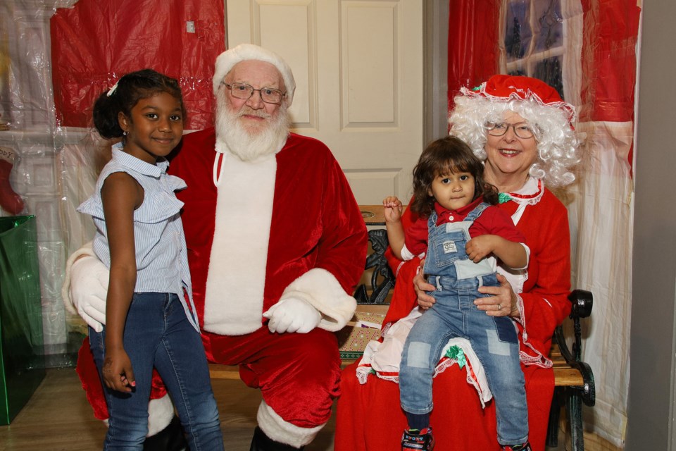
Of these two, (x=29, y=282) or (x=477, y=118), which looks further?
(x=29, y=282)

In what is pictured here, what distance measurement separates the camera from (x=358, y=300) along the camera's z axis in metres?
2.86

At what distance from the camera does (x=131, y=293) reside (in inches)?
68.3

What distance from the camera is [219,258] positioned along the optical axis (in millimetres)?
2266

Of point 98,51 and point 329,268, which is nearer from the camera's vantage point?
point 329,268

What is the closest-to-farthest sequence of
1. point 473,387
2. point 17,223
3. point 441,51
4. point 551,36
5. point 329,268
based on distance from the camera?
point 473,387 < point 329,268 < point 551,36 < point 17,223 < point 441,51

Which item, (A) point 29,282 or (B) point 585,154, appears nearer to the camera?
(B) point 585,154

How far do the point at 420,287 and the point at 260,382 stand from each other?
63cm

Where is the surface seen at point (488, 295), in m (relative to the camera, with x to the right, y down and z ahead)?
(0.48, 0.22, 1.95)

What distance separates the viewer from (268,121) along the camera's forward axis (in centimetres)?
237

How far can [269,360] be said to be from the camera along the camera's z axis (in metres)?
2.13

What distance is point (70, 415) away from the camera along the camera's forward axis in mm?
3102

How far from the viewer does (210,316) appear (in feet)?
7.38

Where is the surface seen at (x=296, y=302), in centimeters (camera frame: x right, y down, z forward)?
(-14, 27, 212)

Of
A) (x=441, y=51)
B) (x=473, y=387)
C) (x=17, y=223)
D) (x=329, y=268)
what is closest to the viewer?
(x=473, y=387)

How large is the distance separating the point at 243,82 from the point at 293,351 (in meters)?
1.05

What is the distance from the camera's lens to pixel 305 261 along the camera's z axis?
237 centimetres

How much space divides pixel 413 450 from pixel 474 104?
1235 mm

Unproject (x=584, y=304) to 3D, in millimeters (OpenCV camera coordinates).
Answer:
(849, 271, 2113)

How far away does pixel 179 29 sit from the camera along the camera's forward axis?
385cm

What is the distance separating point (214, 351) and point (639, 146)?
168cm

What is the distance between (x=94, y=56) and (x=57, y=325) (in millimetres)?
1688

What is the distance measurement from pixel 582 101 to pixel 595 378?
3.74 feet
